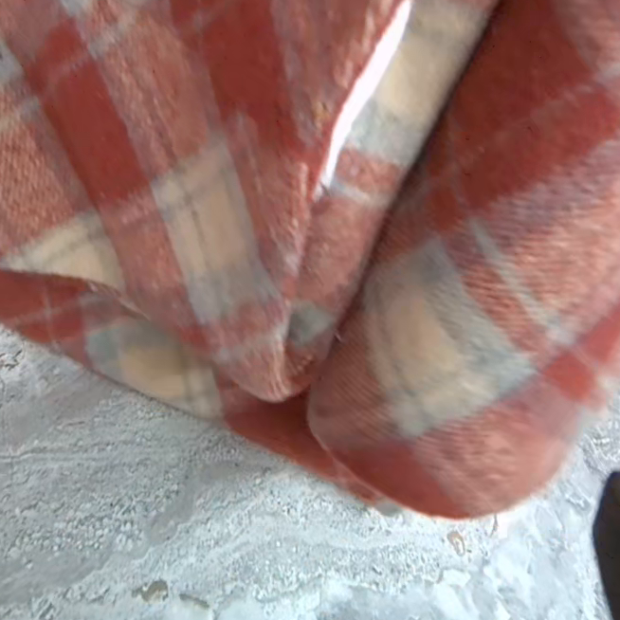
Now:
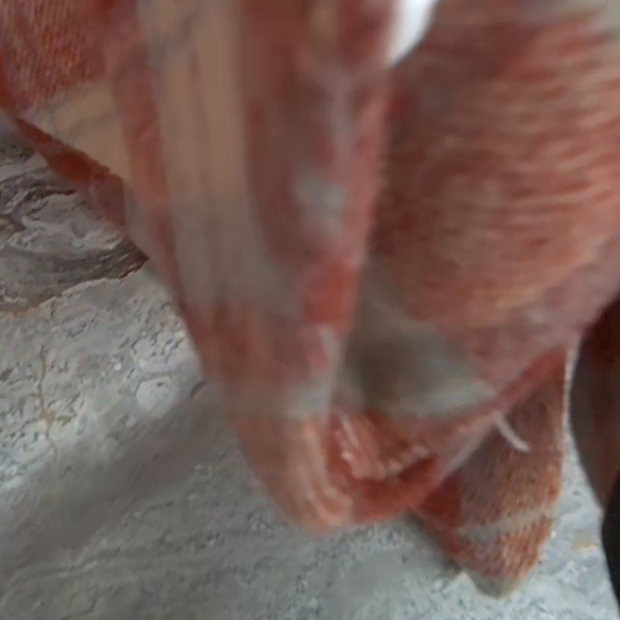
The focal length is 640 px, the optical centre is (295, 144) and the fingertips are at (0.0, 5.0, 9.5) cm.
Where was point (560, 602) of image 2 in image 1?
[336, 496]
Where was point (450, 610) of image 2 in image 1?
[264, 497]
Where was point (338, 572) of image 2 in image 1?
[193, 470]
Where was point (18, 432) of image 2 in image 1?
out of view
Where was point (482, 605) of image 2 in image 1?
[285, 495]
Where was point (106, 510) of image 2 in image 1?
[38, 423]
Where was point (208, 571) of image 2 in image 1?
[105, 464]
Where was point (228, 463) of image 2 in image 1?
[124, 400]
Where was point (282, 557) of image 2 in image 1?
[155, 459]
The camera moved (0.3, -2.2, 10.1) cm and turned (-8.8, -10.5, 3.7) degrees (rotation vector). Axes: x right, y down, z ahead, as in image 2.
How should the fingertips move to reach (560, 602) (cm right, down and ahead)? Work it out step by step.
Same point in image 1: (336, 496)
Lens distortion: small
With the camera's turn undone = (336, 496) rotated by (8.8, 10.5, -3.7) degrees = (469, 379)
Shift in y = 379 - 602 = -223 px
Pixels from centre = 379 - 144 = 235 px
Depth = (focal length * move down - pixels from centre * move ahead) / shift = (640 * (-2.2) - 235 * 10.1) / (-223) = (-1408 - 2373.5) / (-223) = -3781.5 / (-223) = 17.0 cm
Right of the camera: about 7.1 cm
Down from the camera: about 11.4 cm
From the fingertips = (right, down, depth) - fingertips = (7.1, 11.4, 17.0) - (0.0, 5.0, 9.5) = (7.1, 6.4, 7.5) cm
If I closed now, would that point be between the fingertips? no
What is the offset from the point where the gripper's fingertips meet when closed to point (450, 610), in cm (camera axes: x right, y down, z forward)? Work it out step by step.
Same point in image 1: (264, 497)
Lens distortion: small
With the camera's turn undone = (264, 497) rotated by (8.8, 10.5, -3.7) degrees = (399, 378)
Shift in y = 378 - 610 = -232 px
Pixels from centre = 378 - 144 = 234 px
Depth = (focal length * move down - pixels from centre * move ahead) / shift = (640 * (-2.2) - 234 * 10.1) / (-232) = (-1408 - 2363.4) / (-232) = -3771.4 / (-232) = 16.3 cm
Right of the camera: about 3.9 cm
Down from the camera: about 11.2 cm
From the fingertips = (right, down, depth) - fingertips = (3.9, 11.2, 16.3) - (0.0, 5.0, 9.5) = (3.9, 6.2, 6.8) cm
If I closed now, would that point be between the fingertips? no
